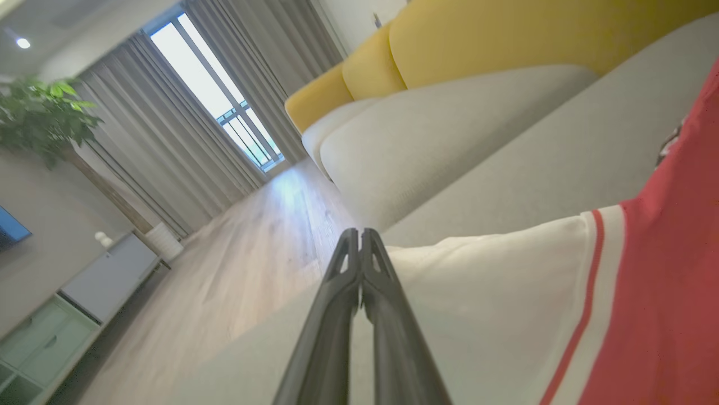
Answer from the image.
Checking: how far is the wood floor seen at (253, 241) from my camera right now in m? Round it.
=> 1.9
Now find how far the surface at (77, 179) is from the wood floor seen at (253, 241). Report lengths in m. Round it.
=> 2.1
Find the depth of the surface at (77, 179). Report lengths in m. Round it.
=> 2.5
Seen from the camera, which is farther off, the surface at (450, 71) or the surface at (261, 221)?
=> surface at (261, 221)
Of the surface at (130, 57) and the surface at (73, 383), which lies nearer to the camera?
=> surface at (73, 383)
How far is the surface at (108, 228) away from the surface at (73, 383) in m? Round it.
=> 1.4
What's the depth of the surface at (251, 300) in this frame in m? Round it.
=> 1.2
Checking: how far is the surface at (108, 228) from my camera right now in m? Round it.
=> 2.5
